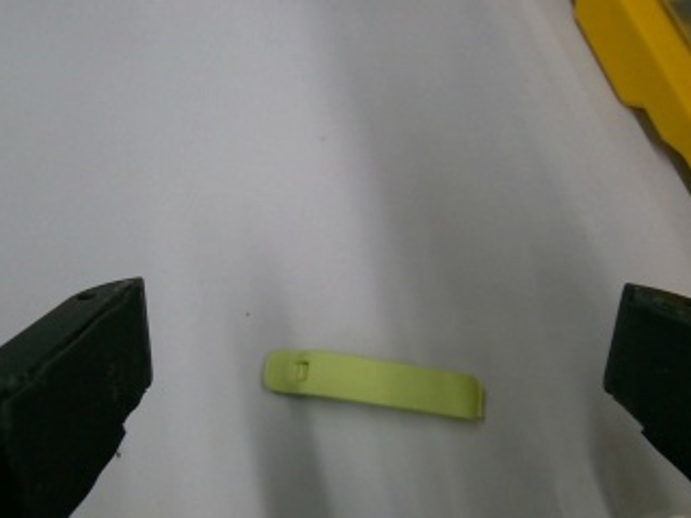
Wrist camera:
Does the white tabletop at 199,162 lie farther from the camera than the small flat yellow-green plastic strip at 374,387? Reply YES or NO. YES
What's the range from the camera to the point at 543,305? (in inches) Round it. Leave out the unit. 6
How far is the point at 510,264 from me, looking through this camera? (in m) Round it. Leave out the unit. 0.17
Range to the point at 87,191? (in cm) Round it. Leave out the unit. 16
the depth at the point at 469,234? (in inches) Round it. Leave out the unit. 7
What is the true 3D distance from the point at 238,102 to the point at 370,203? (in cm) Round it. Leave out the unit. 7
